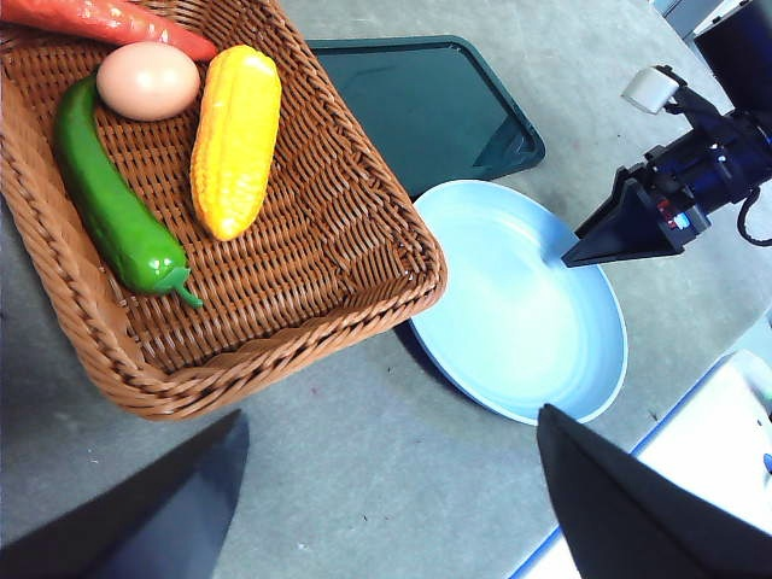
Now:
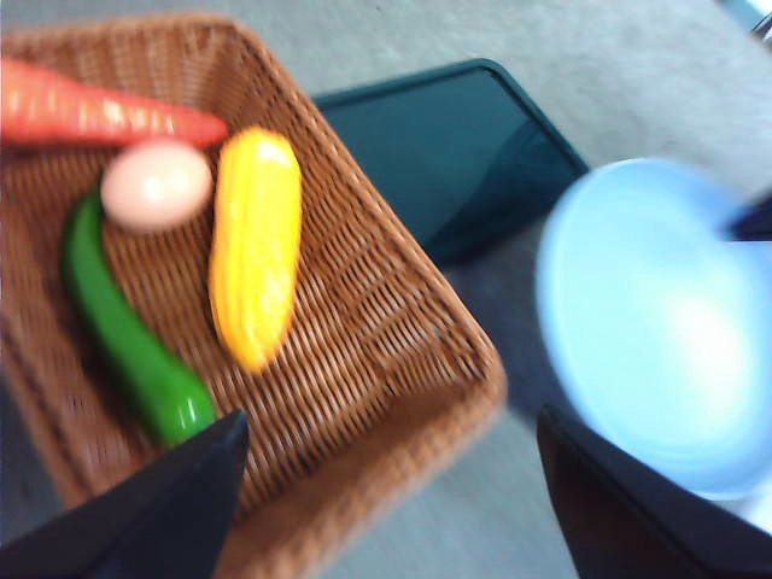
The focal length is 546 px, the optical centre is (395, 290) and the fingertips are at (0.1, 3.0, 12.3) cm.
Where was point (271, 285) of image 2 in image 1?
[247, 169]
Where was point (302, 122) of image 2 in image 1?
[285, 43]
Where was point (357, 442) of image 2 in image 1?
[312, 318]
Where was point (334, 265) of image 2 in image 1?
[305, 176]
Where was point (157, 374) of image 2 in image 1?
[139, 226]
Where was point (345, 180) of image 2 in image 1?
[321, 97]
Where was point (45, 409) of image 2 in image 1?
[46, 229]
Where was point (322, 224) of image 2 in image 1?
[297, 138]
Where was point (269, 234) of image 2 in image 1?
[249, 127]
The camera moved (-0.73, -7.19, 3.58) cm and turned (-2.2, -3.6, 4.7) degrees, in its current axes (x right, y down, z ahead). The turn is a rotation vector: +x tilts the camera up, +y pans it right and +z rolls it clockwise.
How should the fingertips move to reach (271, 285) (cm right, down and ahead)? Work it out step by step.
Same point in image 1: (247, 169)
Lens distortion: small
Without the rotation = (247, 169) rotated by (2.2, 3.6, -4.7) degrees = (272, 160)
Shift in y = 160 - 285 = -125 px
Pixels from centre = 160 - 290 = -130 px
Depth = (focal length * move down - pixels from centre * move ahead) / shift = (546 * (-7.19) - (-130) * 3.58) / (-125) = (-3925.74 - (-465.4)) / (-125) = -3460.34 / (-125) = 27.7 cm
Right of the camera = (x - centre x) * depth / focal length = (271 - 395) * 27.7 / 546 = -6.3 cm
Down from the camera = (y - centre y) * depth / focal length = (285 - 290) * 27.7 / 546 = -0.3 cm
From the fingertips = (right, down, depth) - fingertips = (-6.3, -0.3, 27.7) - (0.1, 3.0, 12.3) = (-6.4, -3.3, 15.4) cm
Between the fingers? no
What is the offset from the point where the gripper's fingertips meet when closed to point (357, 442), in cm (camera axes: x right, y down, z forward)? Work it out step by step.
Same point in image 1: (312, 318)
Lens distortion: small
Without the rotation = (312, 318) rotated by (2.2, 3.6, -4.7) degrees = (349, 302)
Shift in y = 302 - 442 = -140 px
Pixels from centre = 302 - 290 = 12 px
Depth = (focal length * move down - pixels from centre * move ahead) / shift = (546 * (-7.19) - 12 * 3.58) / (-140) = (-3925.74 - 42.96) / (-140) = -3968.7 / (-140) = 28.3 cm
Right of the camera = (x - centre x) * depth / focal length = (357 - 395) * 28.3 / 546 = -2.0 cm
Down from the camera = (y - centre y) * depth / focal length = (442 - 290) * 28.3 / 546 = 7.9 cm
From the fingertips = (right, down, depth) - fingertips = (-2.0, 7.9, 28.3) - (0.1, 3.0, 12.3) = (-2.1, 4.9, 16.0) cm
Between the fingers? no
